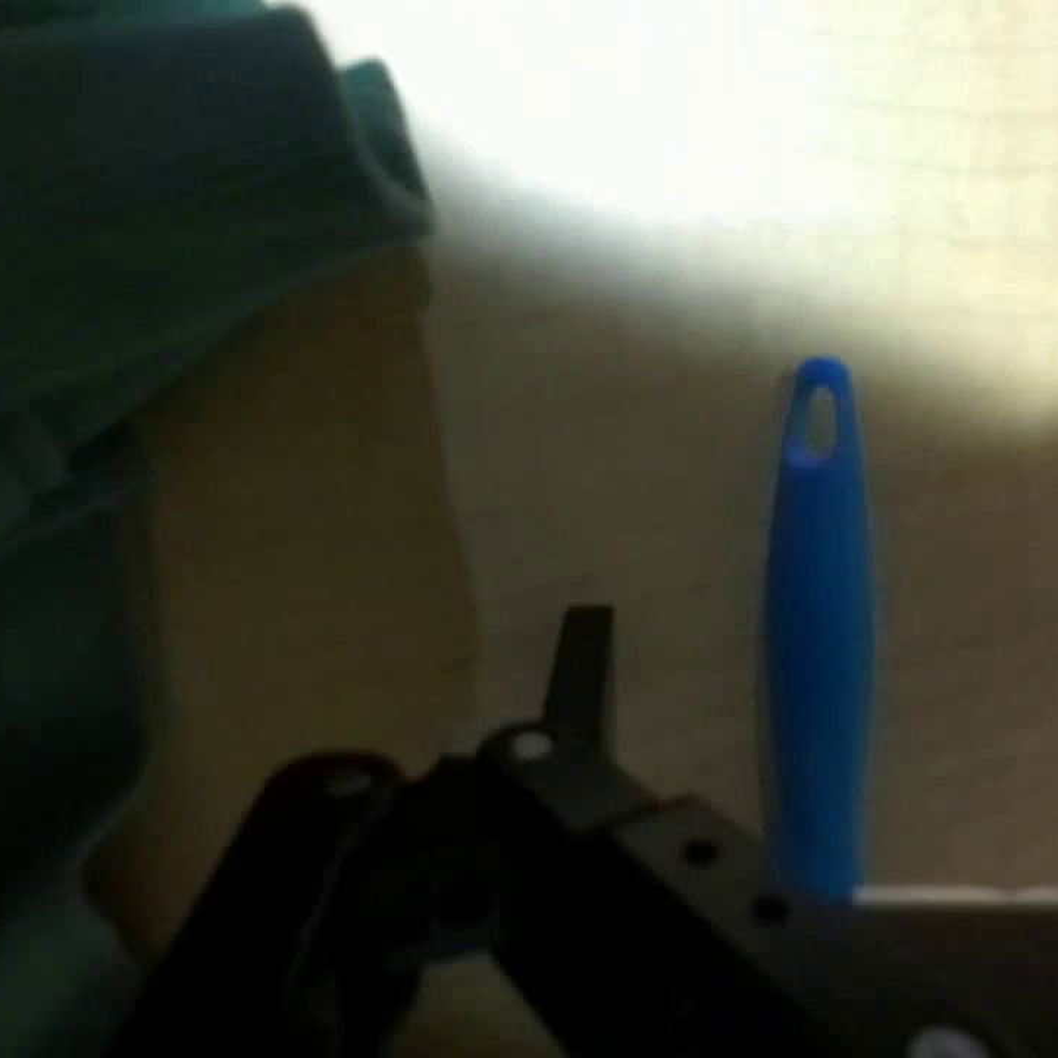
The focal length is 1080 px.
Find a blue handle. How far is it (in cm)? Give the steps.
Position in the image: (817, 604)
Opposite edges: (764, 628), (873, 628)
Span in pixels = 873 - 764 = 109 px
Physical span ≈ 1.6 cm
Depth = focal length · physical span / span in pixels = 1080 · 1.6 / 109 = 15.9 cm
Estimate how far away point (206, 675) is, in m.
0.153
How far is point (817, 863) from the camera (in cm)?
16.5
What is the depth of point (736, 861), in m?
0.088
